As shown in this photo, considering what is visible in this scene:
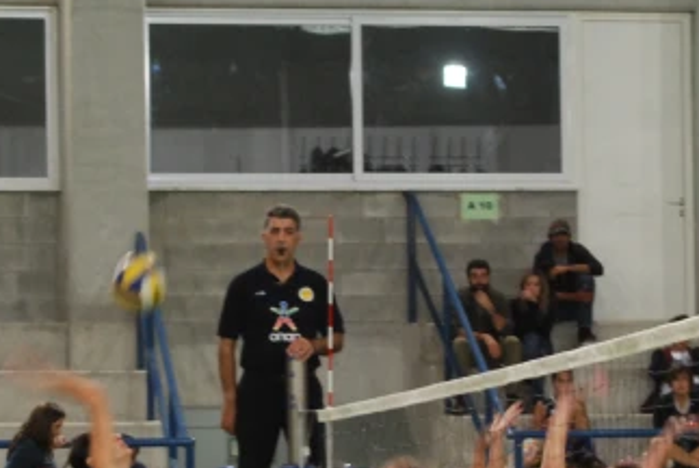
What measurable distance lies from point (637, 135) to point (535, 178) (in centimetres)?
106

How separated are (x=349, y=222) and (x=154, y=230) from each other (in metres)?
1.78

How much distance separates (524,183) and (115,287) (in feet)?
28.1

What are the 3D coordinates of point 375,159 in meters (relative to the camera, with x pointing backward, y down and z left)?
(-19.70, -0.70, -0.24)

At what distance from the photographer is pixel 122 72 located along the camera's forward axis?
744 inches

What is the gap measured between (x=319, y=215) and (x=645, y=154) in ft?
10.3

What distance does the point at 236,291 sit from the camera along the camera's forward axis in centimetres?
1181

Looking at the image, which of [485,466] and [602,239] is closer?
[485,466]

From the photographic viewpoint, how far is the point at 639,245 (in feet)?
64.2

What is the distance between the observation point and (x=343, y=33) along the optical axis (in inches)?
778

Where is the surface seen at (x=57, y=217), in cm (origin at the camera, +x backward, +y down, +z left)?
(-1926, -14, 265)

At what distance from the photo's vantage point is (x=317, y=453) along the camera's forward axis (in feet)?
36.0

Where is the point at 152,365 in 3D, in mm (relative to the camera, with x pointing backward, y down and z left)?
(-17489, 1088, 1632)

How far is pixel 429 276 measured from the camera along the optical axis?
19335 millimetres

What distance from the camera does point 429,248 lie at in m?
19.2

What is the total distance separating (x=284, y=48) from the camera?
19.7m

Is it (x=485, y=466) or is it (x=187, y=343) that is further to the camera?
(x=187, y=343)

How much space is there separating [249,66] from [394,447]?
453cm

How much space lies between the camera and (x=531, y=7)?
19711mm

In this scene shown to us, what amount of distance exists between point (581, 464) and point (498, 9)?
21.8 ft
